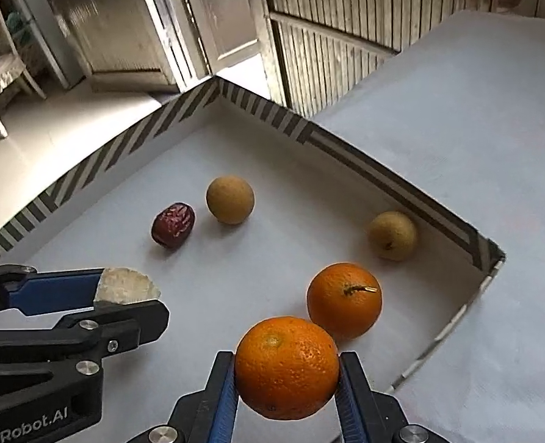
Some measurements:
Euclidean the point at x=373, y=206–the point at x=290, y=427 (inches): 4.6
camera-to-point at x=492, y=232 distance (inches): 7.3
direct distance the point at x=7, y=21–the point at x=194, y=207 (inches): 121.3
